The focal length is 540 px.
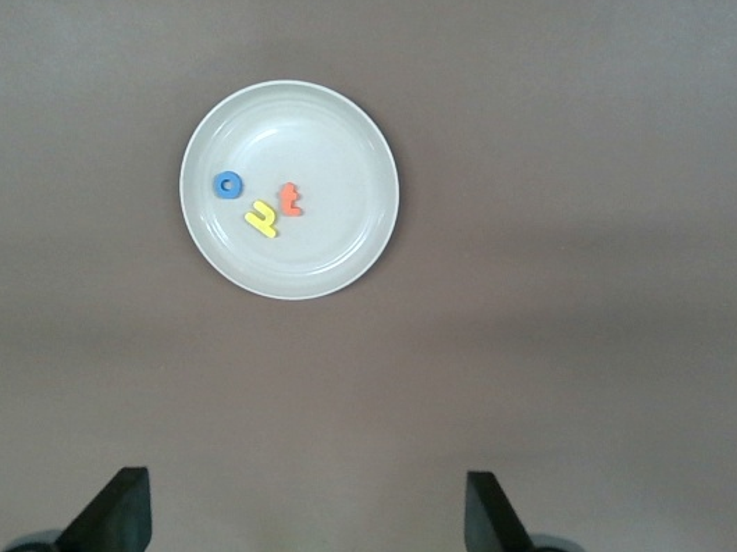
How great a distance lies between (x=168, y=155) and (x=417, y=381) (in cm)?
33.6

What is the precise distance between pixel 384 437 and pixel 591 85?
1.328ft

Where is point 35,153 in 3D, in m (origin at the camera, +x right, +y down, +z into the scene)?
(-0.316, -0.116, 0.497)

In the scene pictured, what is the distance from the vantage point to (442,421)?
584 millimetres

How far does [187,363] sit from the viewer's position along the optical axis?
0.56m

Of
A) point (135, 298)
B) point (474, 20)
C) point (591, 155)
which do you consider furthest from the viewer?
point (135, 298)

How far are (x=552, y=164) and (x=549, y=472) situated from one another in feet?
1.11

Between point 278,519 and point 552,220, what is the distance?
0.45m

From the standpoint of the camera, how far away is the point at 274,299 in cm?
54.2

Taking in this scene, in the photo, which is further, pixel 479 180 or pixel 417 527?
pixel 417 527

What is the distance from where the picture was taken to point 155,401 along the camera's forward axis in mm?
574

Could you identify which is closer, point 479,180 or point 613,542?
point 479,180

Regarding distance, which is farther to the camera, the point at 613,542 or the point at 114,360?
the point at 613,542

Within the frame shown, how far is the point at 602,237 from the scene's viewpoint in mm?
529

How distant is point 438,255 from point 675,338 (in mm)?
262

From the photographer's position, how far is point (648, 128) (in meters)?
0.50

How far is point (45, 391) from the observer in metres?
0.57

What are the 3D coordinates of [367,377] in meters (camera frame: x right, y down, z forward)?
(-0.001, 0.107, 0.568)

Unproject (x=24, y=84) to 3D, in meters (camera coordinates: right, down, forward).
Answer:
(-0.315, -0.176, 0.479)

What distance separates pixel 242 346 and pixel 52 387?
21.9 cm

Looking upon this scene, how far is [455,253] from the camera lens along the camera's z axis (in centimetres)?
53.2

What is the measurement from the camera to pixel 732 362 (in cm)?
56.7

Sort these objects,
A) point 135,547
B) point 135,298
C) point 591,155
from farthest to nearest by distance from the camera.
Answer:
point 135,298, point 591,155, point 135,547
